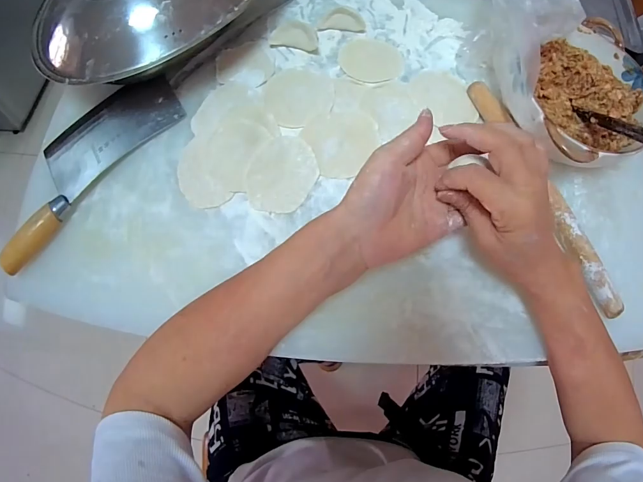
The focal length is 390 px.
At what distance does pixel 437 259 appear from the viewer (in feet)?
1.119

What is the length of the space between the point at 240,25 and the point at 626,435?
1.934ft

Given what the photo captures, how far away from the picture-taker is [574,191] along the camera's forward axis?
1.167ft

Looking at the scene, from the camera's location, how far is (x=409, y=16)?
42.1cm

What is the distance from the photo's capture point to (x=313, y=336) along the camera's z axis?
323mm

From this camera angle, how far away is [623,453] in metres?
0.236

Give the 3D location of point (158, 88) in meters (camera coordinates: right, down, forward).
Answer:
(-0.188, -0.158, 0.384)

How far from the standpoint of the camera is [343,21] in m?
0.404

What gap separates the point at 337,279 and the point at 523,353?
187 millimetres

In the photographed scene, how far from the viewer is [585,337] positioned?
267mm

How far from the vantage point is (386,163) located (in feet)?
0.868

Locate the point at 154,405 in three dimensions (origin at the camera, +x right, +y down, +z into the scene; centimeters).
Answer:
(-12.9, 11.7, 25.2)

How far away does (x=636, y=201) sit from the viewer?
351 millimetres

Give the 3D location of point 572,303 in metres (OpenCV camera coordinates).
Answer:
(0.200, 0.055, 0.270)

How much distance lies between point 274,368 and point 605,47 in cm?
65.6

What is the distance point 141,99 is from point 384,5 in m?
0.311

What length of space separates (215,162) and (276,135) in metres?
0.063

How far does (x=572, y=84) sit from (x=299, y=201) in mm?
322
